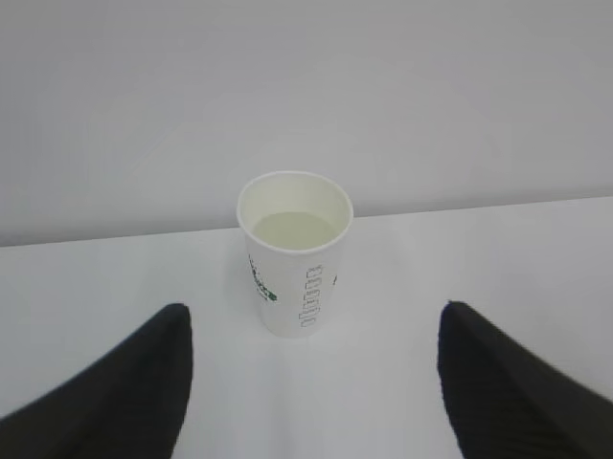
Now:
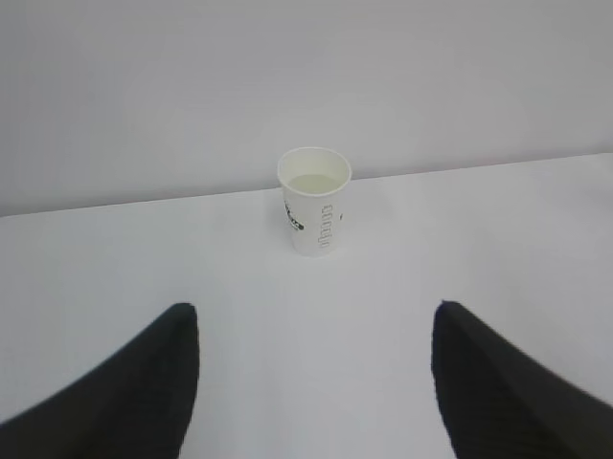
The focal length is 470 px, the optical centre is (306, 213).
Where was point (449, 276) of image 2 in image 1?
hidden
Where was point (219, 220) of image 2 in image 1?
[156, 274]
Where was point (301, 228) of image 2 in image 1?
[272, 298]
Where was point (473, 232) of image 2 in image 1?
[528, 303]
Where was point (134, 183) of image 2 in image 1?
[38, 216]
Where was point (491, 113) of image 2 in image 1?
[543, 132]
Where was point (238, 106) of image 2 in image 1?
[186, 109]
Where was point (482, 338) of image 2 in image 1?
on the gripper
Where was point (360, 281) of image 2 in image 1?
[364, 383]
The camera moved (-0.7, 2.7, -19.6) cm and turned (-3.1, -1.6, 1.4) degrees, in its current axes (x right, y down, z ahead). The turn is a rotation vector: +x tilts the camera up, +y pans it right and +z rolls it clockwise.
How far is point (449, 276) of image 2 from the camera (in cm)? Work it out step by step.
In image 1: hidden, so can't triangulate
Depth ≈ 55.7 cm
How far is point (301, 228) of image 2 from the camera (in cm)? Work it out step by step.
In image 1: (272, 298)
Lens distortion: small
With the camera's turn undone = (272, 298) rotated by (3.1, 1.6, -1.4) degrees = (287, 272)
Parallax in y = 272 - 228 = 44 px
Pixels from centre = 272 - 213 = 59 px
Depth = (focal length * move down - pixels from centre * move ahead) / parallax = (470 * 2.7 - 59 * (-19.6)) / 44 = (1269 - (-1156.4)) / 44 = 2425.4 / 44 = 55.1 cm
